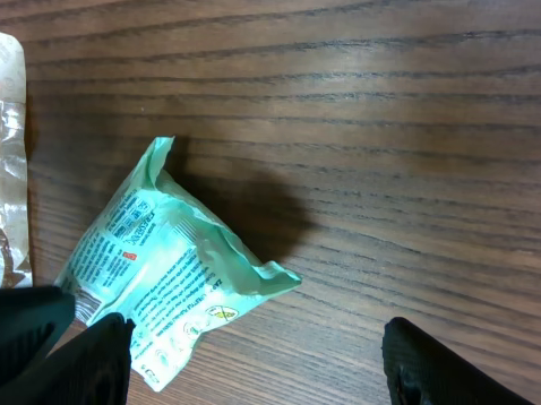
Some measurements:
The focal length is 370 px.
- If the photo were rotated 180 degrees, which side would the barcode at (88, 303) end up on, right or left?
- right
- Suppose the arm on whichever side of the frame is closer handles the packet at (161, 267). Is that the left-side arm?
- yes
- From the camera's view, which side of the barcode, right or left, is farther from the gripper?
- left
